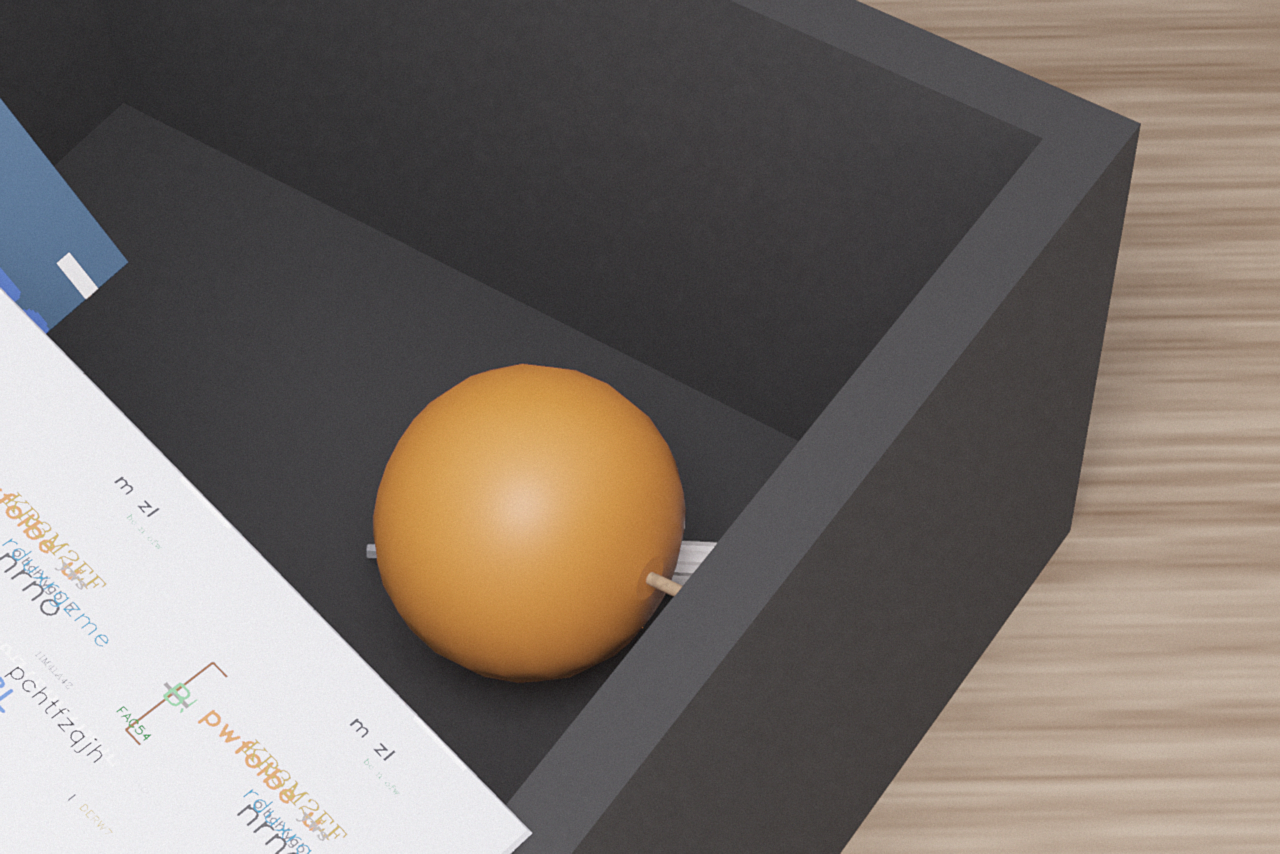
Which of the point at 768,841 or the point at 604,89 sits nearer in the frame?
the point at 768,841

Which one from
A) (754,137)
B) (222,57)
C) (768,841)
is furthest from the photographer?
(222,57)

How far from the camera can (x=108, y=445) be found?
1.394ft

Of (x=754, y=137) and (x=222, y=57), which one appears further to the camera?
(x=222, y=57)

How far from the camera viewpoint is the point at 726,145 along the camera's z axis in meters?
0.559

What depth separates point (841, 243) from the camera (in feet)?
1.835

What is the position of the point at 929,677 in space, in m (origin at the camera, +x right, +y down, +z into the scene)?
(0.056, 0.048, 0.553)

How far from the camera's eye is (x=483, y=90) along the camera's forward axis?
0.594 meters

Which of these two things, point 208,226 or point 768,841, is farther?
point 208,226

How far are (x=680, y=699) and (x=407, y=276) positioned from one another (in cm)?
23.3

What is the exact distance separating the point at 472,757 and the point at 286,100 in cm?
16.3

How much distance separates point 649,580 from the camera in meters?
0.541

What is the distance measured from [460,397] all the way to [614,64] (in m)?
0.074

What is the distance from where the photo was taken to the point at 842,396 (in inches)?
18.49

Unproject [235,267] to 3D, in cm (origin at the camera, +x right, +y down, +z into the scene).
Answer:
(-9.1, -3.6, 64.7)

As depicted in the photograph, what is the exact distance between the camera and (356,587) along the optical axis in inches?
23.26

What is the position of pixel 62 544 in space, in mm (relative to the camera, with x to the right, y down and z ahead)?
(-83, 17, 413)

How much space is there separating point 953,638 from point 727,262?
0.091 meters

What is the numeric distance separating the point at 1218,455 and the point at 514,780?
17.0 cm

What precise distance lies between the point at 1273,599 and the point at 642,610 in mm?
137

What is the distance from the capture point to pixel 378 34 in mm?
602

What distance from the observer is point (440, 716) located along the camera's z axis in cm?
57.1

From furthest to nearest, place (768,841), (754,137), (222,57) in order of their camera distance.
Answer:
1. (222,57)
2. (754,137)
3. (768,841)
